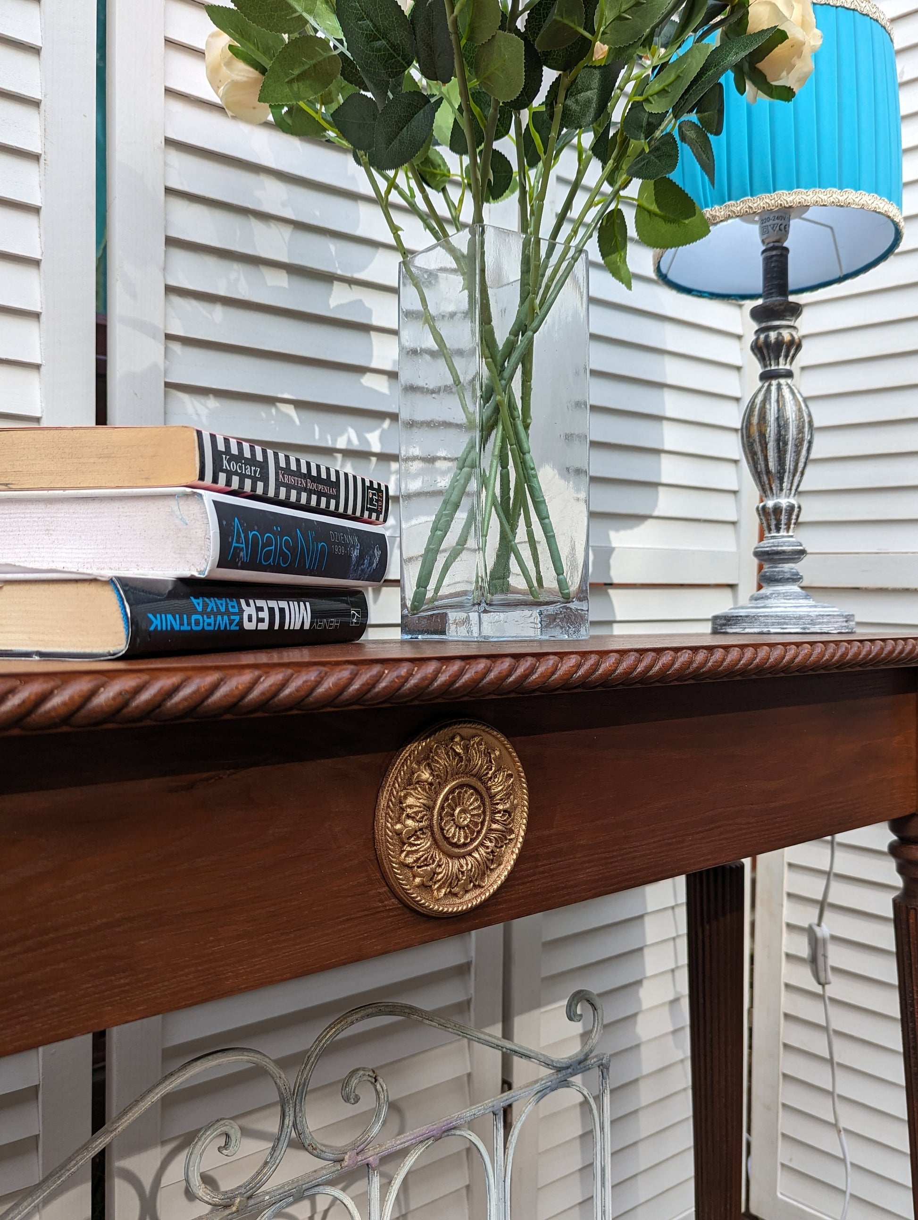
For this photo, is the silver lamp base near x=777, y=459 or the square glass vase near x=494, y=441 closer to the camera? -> Going with the square glass vase.
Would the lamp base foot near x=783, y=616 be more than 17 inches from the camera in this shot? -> yes
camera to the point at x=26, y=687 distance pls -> Its depth is about 45.9 centimetres.
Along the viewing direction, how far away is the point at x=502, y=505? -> Around 71.6 centimetres.
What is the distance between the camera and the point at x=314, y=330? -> The point at x=314, y=330 sits about 90.6 centimetres away.
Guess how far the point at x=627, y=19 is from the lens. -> Maybe 66.2 centimetres.
